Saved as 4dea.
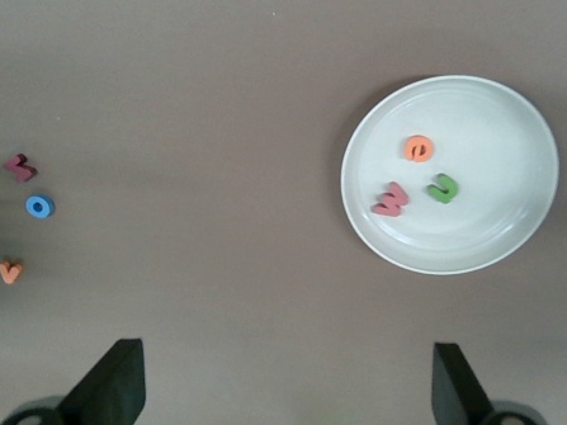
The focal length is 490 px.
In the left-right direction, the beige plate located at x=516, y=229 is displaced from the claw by 20.0 cm to the right.
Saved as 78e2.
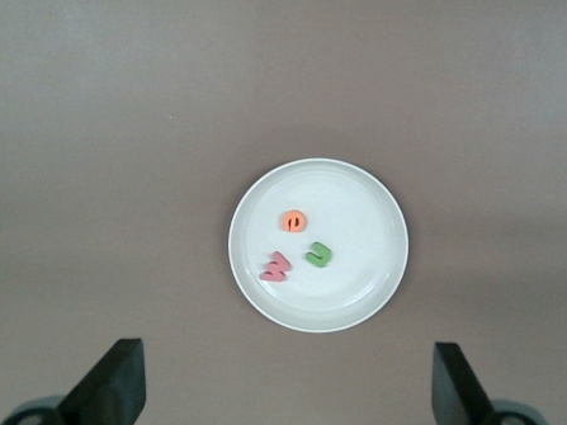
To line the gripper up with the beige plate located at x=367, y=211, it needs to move 6.2 cm to the right.
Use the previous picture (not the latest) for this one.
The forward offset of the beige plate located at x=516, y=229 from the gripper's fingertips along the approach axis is 30.9 cm.
